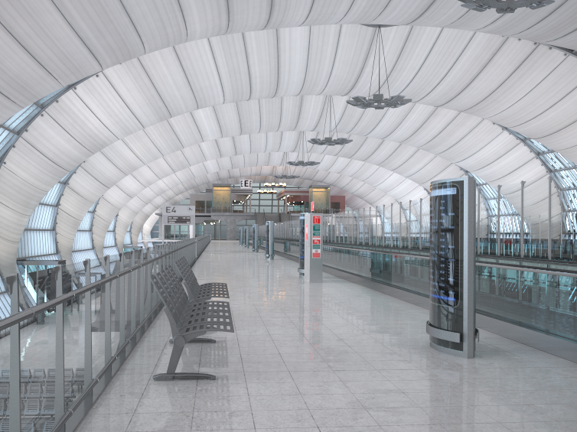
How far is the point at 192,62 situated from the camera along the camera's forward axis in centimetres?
4343

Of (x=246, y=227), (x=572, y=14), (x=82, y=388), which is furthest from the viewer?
(x=246, y=227)

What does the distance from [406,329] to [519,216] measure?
3.87 m

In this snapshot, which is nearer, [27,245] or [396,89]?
[396,89]

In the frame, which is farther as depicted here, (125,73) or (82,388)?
(125,73)

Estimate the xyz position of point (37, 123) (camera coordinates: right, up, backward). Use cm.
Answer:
(-1578, 581, -4275)

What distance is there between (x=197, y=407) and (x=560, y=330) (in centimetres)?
430

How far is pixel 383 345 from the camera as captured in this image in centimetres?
779

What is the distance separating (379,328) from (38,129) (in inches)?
1522

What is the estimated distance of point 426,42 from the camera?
4403 cm

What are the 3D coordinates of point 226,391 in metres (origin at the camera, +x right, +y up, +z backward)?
(-0.50, -1.42, -5.45)

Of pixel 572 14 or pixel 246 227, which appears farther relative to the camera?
pixel 246 227

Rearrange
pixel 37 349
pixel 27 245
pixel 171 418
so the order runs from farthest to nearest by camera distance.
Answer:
pixel 27 245 > pixel 171 418 > pixel 37 349

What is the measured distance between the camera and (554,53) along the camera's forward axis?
4412 centimetres

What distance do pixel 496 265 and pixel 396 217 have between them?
35.9 ft

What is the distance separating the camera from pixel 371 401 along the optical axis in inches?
204

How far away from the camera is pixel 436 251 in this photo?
747 cm

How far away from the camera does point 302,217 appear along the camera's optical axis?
19.5 metres

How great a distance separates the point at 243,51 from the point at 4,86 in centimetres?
1830

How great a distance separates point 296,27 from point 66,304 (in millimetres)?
39629

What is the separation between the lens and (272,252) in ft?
108

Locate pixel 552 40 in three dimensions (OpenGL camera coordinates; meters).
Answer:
(13.78, 9.15, -35.56)

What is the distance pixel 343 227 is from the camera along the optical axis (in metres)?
28.0
